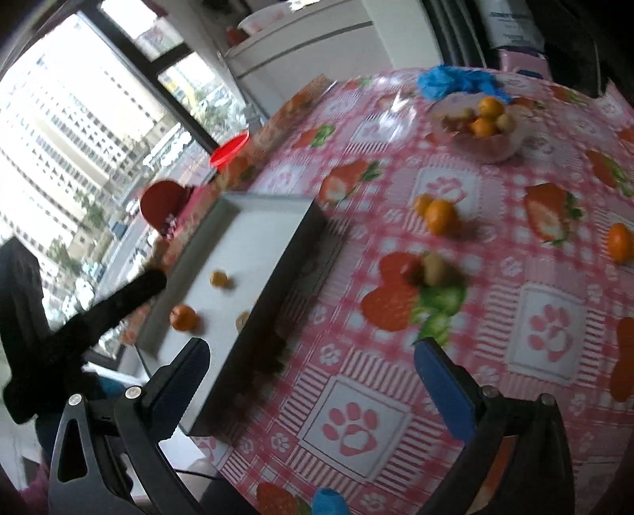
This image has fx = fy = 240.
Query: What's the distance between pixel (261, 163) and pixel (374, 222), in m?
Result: 0.297 metres
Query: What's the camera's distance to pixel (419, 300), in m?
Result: 0.183 metres
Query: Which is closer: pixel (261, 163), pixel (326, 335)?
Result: pixel (326, 335)
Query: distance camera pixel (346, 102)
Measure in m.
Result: 0.426 metres
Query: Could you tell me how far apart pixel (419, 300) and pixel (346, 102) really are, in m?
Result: 0.454 metres
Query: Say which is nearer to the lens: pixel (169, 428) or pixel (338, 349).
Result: pixel (169, 428)
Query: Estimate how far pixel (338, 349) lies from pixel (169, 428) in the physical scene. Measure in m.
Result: 0.153 metres
